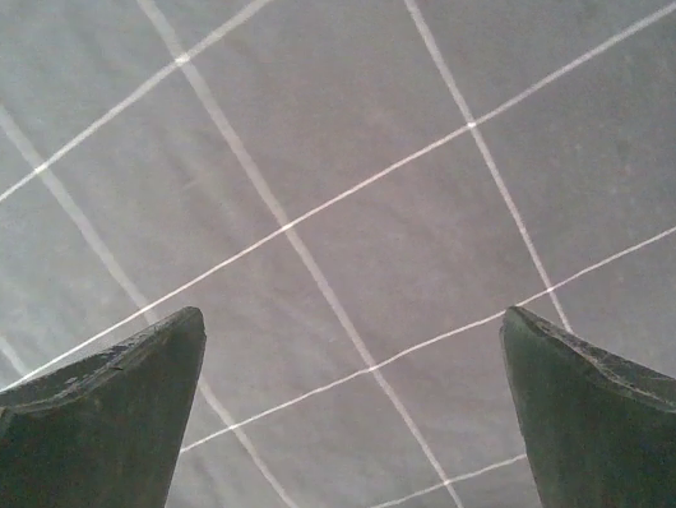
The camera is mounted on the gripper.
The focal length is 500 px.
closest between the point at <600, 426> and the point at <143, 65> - the point at <600, 426>
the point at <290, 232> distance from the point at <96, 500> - 17 centimeters
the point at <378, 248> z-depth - 24 centimeters
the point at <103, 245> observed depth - 27 centimeters
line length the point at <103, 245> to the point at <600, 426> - 25 centimeters
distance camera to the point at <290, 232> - 24 centimeters
